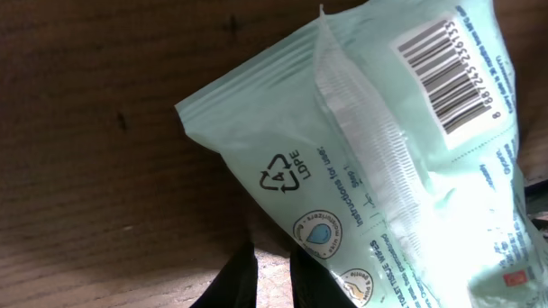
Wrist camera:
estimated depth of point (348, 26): 6.8 centimeters
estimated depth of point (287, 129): 6.5 centimeters
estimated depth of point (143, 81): 7.5 centimeters
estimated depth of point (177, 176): 8.4 centimeters
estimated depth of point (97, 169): 7.8 centimeters
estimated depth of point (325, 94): 6.4 centimeters
